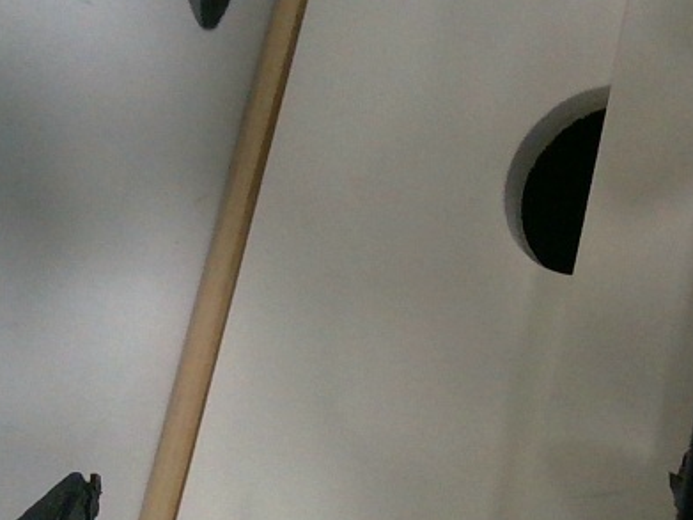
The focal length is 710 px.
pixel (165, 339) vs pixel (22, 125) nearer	pixel (22, 125)
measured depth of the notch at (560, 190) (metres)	0.153
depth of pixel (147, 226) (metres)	0.203
